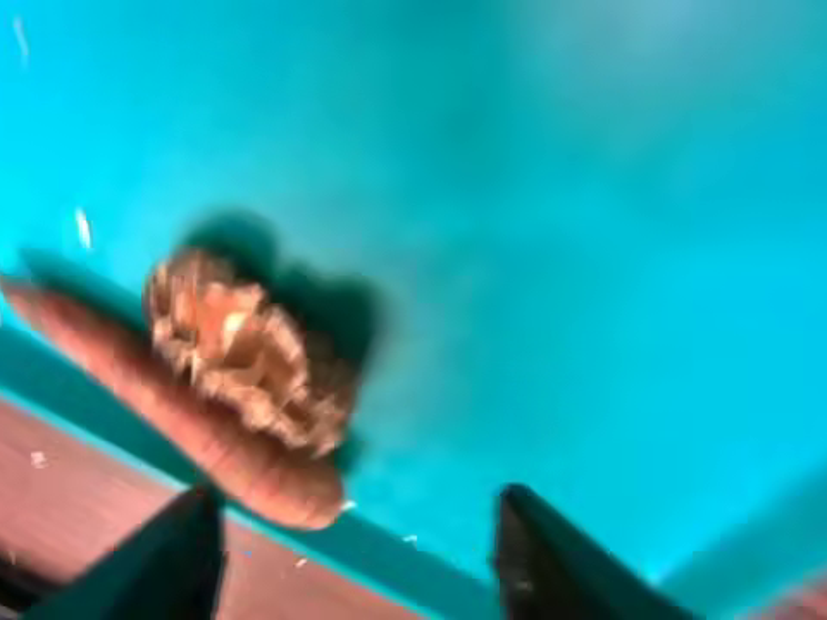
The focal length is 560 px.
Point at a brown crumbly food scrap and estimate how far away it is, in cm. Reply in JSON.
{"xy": [264, 367], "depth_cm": 14.7}
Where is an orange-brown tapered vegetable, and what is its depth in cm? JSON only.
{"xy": [286, 484], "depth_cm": 16.4}
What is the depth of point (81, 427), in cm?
17.9
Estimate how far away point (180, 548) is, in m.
0.07
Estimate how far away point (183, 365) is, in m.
0.15
